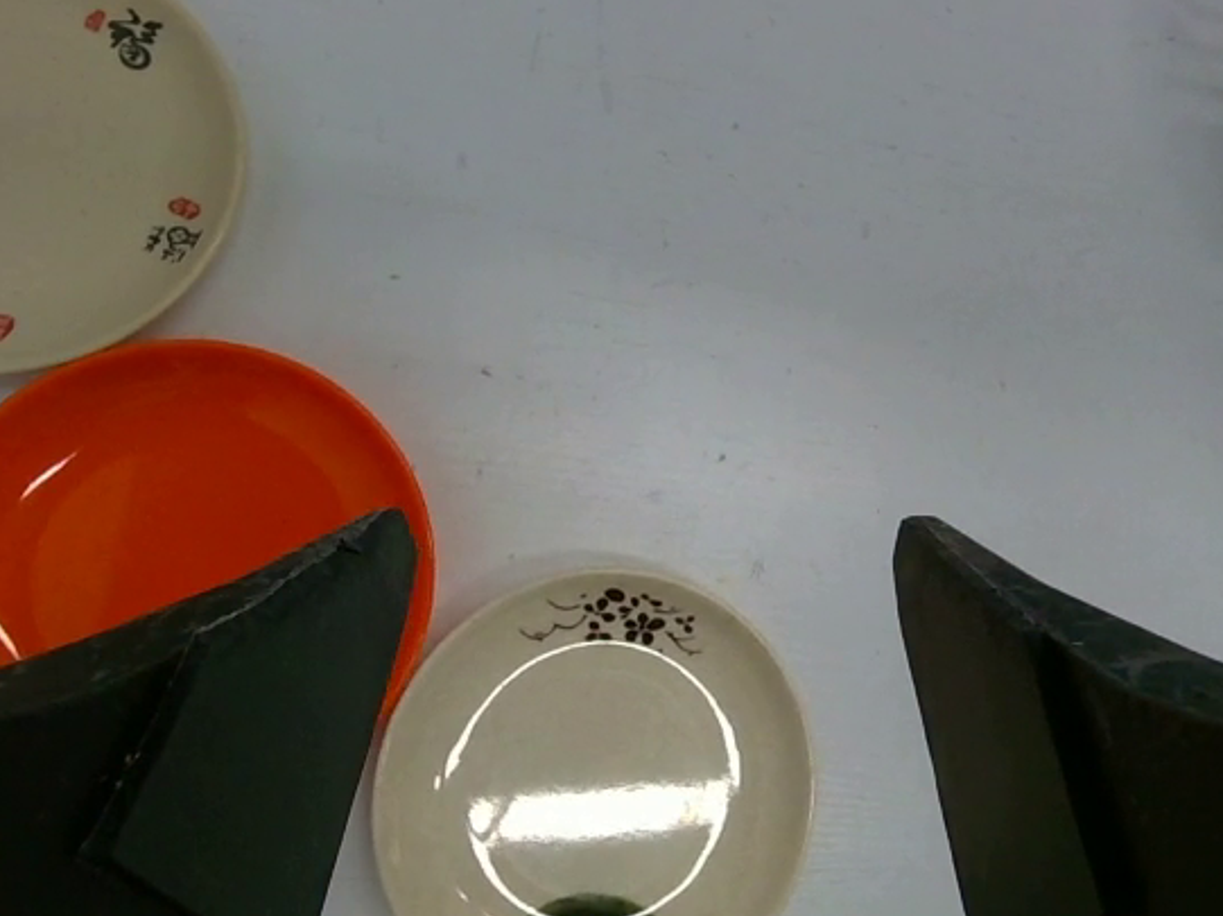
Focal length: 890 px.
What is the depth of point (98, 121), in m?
0.297
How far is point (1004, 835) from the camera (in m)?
0.098
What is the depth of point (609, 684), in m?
0.316
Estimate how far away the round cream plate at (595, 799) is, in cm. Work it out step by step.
Physical size ≈ 15.1 cm
Edge pixels: (378, 770), (810, 770)
Size in pixels = 810 − 378 = 432 px
Distance = focal length × physical size / size in pixels = 890 × 15.1 / 432 = 31.1 cm
